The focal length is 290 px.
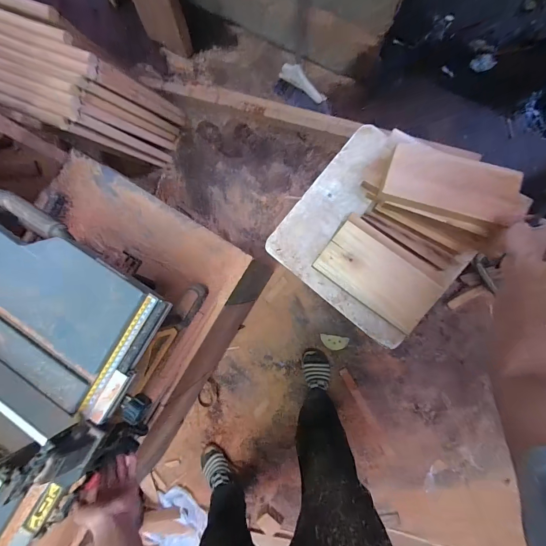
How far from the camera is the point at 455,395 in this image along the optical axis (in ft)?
3.941

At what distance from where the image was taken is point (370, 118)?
1331 millimetres

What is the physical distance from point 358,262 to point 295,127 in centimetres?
89.7

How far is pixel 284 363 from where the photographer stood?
130.7 centimetres

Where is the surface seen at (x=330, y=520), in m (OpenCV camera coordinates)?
(0.117, 0.501, 0.578)

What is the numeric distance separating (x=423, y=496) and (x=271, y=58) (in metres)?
2.162

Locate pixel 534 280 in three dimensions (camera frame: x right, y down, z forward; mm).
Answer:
(419, 12, 458)

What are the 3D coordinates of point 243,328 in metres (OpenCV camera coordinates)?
(-0.136, 0.260, 1.332)

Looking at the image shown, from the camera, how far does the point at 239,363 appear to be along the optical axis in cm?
132.3

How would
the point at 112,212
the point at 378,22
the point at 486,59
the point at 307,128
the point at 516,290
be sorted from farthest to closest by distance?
the point at 486,59
the point at 307,128
the point at 378,22
the point at 112,212
the point at 516,290

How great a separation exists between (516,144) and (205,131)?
1.459 m

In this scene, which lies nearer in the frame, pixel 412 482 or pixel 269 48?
pixel 412 482

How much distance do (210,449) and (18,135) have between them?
1.369 metres

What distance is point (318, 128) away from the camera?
4.322 ft

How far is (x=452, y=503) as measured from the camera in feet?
3.991

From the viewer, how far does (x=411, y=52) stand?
1467 millimetres

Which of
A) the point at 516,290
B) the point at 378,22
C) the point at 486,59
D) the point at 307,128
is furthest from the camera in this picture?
the point at 486,59

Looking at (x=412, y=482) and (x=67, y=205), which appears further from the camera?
(x=412, y=482)

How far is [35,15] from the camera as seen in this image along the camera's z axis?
893mm

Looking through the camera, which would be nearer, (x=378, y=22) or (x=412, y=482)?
(x=378, y=22)

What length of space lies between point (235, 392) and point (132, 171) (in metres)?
1.211

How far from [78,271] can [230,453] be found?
120.1 cm

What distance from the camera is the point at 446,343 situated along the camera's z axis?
1237 millimetres
